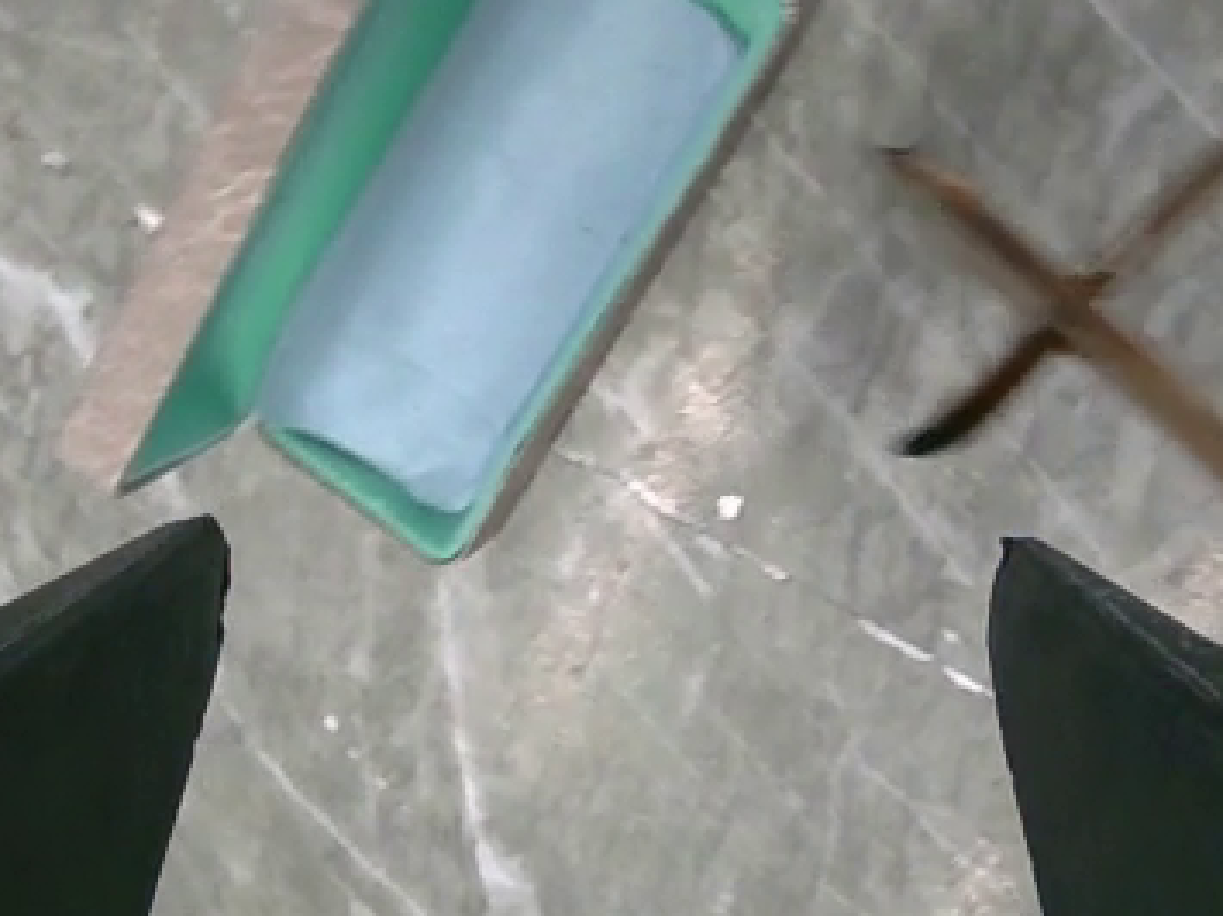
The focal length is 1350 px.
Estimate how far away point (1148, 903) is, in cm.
10.0
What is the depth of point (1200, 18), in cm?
29.1
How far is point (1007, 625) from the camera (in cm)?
14.1
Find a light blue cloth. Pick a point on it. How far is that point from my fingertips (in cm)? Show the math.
Where the fingertips would meet: pixel (603, 555), depth ≈ 14.9 cm
Light blue cloth: pixel (549, 136), depth ≈ 31.8 cm
Ahead = object depth − fingertip depth = 31.8 − 14.9 = 16.9 cm
Right of the fingertips ≈ -1.9 cm
Down from the fingertips ≈ -7.9 cm
Distance = √(ahead² + right² + down²) = √(16.9² + (-1.9)² + (-7.9)²) = 18.8 cm
